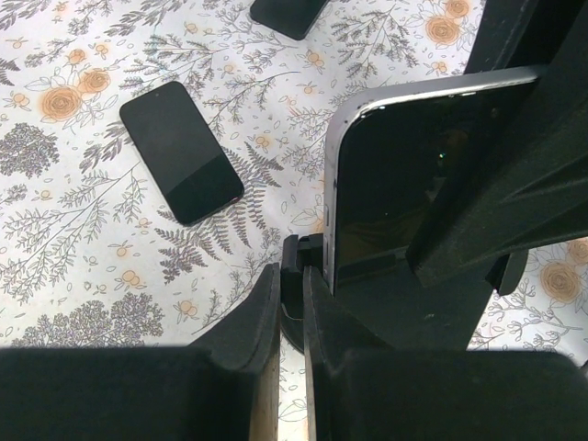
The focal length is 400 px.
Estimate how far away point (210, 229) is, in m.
0.375
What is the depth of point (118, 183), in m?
0.383
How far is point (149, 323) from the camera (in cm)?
34.8
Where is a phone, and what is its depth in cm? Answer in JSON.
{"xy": [186, 160], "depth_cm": 38.5}
